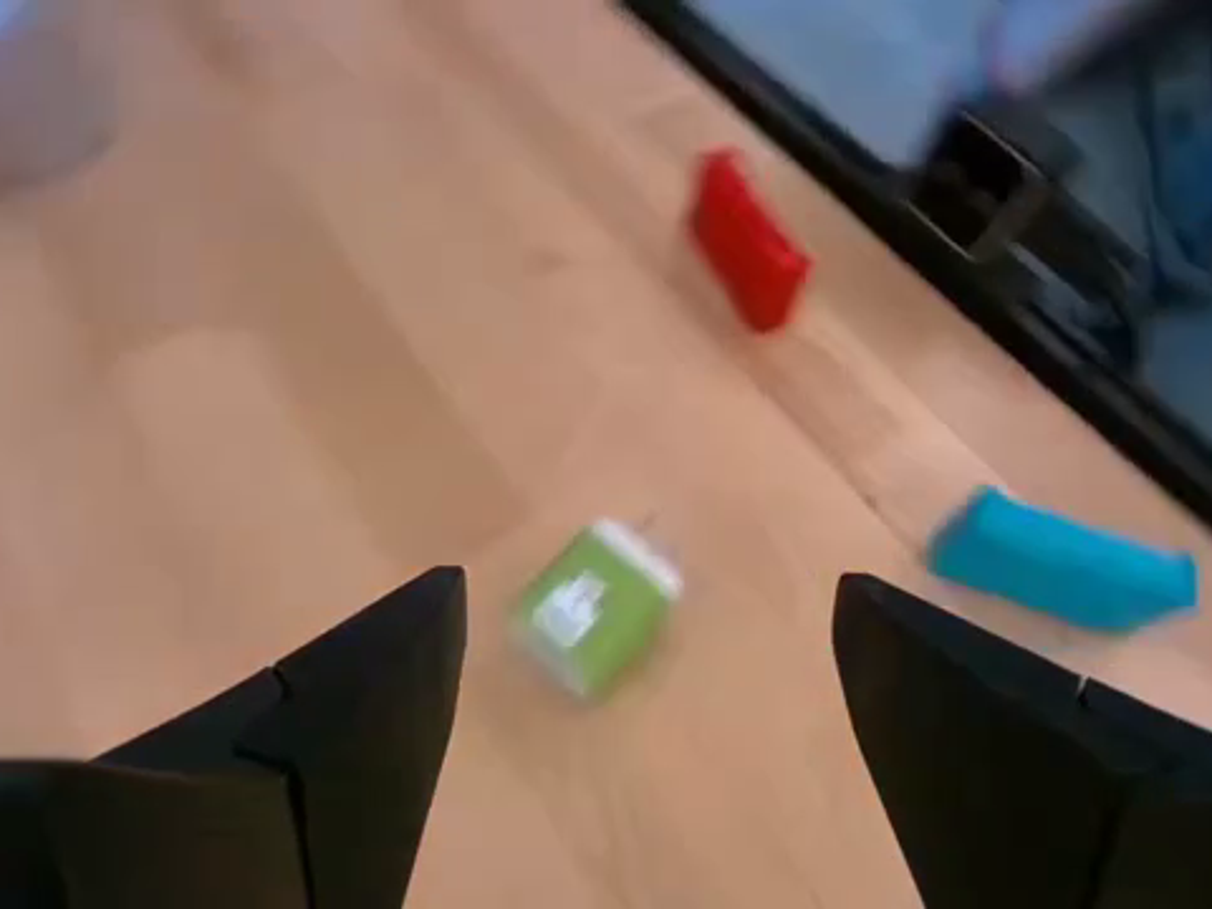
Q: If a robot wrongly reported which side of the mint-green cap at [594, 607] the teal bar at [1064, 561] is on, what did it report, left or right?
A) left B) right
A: A
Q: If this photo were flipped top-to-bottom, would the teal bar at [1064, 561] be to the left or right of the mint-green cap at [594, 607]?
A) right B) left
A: A
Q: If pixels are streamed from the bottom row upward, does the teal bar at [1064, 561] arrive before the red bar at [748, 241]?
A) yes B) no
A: A
